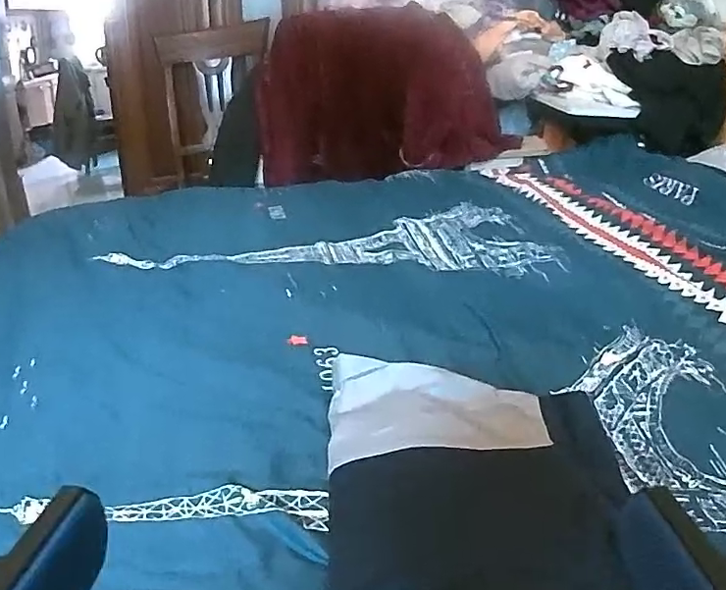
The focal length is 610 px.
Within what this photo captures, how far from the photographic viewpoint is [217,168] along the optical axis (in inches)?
69.09

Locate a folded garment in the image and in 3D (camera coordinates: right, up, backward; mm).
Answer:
(467, 530), at (83, -184, -444)

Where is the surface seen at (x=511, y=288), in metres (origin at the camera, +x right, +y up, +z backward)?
(0.217, 0.011, -0.865)

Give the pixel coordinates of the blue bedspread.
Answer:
(171, 344)

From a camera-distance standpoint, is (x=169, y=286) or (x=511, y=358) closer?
(x=511, y=358)

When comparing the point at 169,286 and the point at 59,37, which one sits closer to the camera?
the point at 169,286

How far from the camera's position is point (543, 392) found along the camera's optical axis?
0.63 m

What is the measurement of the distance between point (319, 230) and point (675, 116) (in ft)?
3.38

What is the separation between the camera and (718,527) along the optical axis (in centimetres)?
43.6

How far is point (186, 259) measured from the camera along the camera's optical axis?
1018mm

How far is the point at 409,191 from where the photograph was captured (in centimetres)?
134.4

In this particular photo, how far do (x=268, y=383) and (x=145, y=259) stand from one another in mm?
463

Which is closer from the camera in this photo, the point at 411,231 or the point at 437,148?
the point at 411,231

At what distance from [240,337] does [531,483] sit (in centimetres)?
43.0

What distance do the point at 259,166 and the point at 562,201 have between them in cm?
88.8

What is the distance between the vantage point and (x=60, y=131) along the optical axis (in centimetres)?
391.0

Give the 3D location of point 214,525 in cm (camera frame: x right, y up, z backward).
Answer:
(-12.7, -19.5, -47.8)

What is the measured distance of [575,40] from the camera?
171.0cm

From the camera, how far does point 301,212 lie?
1242 millimetres
